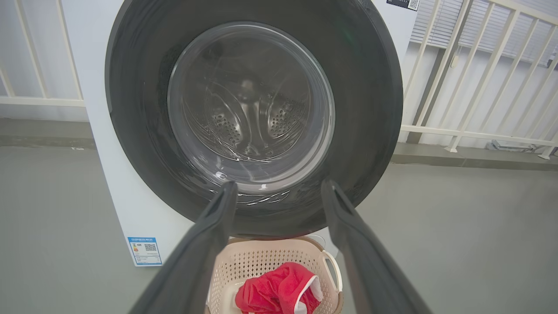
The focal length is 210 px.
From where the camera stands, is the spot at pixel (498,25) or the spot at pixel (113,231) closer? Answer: the spot at pixel (113,231)
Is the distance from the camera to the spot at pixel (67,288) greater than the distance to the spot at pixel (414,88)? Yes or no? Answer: no
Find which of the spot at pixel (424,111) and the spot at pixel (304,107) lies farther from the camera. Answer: the spot at pixel (424,111)
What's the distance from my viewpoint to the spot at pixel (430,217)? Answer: about 41.1 inches
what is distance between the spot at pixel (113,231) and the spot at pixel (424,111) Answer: about 68.3 inches
